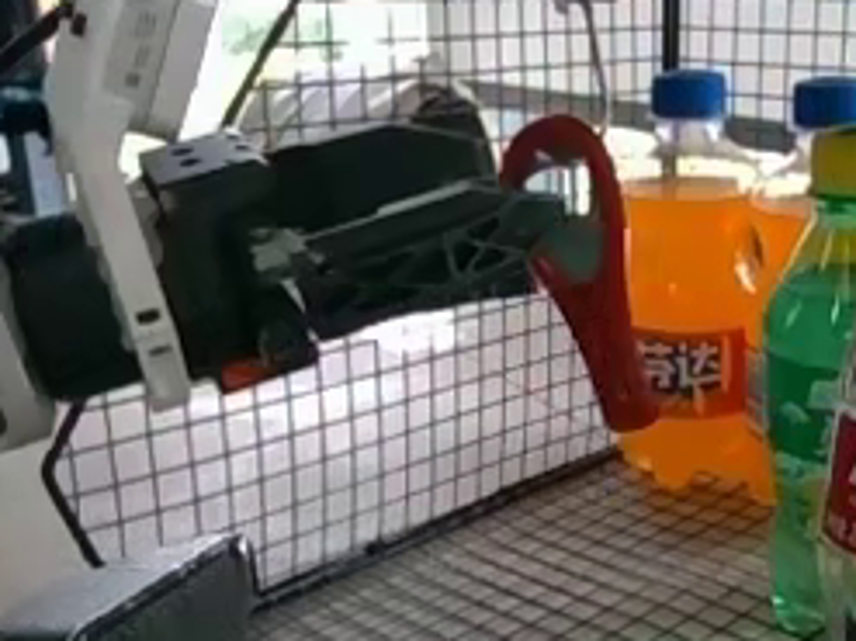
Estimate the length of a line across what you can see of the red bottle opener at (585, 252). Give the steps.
True size ≈ 9.1 cm
Opposite edges: (539, 124), (647, 424)
Apparent size = √((647 - 539)² + (424 - 124)²) = 319 px
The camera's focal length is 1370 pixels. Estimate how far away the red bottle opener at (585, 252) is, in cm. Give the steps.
Distance = focal length × true size / apparent size = 1370 × 9.1 / 319 = 39.1 cm
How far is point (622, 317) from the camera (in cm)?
39.0
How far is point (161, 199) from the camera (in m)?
0.326
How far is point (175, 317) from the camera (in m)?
0.333
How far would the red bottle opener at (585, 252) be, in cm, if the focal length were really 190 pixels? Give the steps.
Distance = focal length × true size / apparent size = 190 × 9.1 / 319 = 5.4 cm
